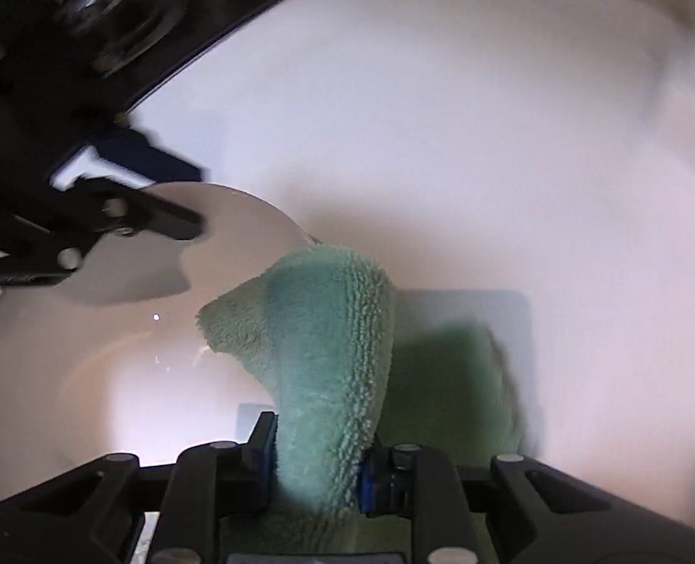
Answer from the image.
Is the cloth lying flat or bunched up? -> The cloth is bunched up and folded over.
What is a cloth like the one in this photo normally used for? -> Wiping and cleaning surfaces
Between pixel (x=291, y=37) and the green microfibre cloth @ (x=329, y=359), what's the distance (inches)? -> They're about 13.8 inches apart.
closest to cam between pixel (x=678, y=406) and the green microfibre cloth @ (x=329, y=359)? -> The closer one is the green microfibre cloth @ (x=329, y=359).
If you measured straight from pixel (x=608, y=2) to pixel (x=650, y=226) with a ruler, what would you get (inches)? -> approx 10.0 inches
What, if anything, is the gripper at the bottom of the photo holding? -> It is holding a green cloth between its jaws.
